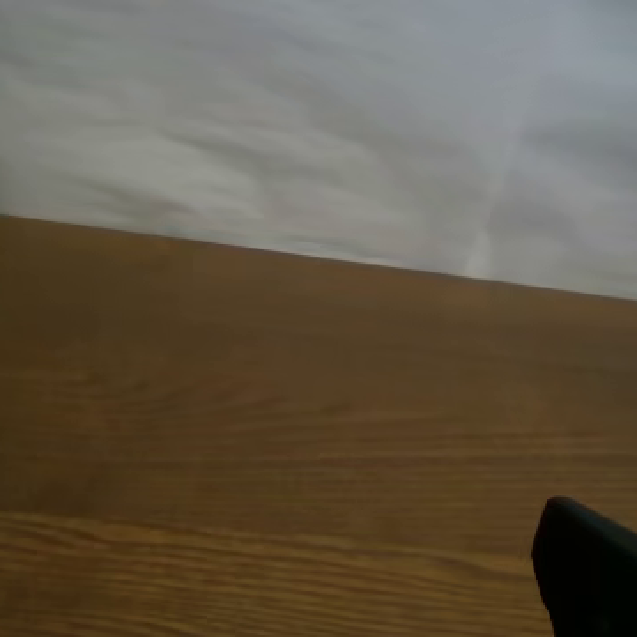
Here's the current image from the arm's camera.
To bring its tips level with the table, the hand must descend 17.4 centimetres.
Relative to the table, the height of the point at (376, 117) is 16.0 centimetres.
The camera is 25.2 centimetres above the table.
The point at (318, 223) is 4.1 centimetres above the table.
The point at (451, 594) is 0.0 centimetres above the table.
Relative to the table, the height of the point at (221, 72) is 18.0 centimetres.
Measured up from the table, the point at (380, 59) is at 21.3 centimetres.
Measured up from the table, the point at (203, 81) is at 17.0 centimetres.
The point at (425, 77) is 20.4 centimetres above the table.
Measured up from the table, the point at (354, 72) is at 19.8 centimetres.
